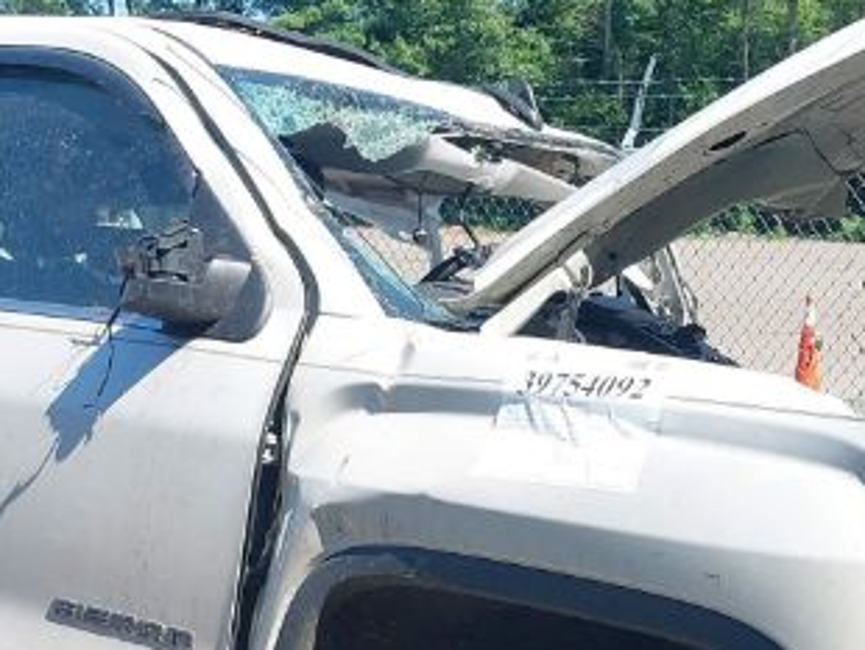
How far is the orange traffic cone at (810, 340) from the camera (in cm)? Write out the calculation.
Edge pixels: (809, 300), (808, 388)
True size ≈ 30.7 cm
Apparent size = sqrt((809 - 808)^2 + (388 - 300)^2) = 88 px
Focal length ≈ 2020 px
Depth = focal length * true size / apparent size = 2020 * 30.7 / 88 = 704.7 cm
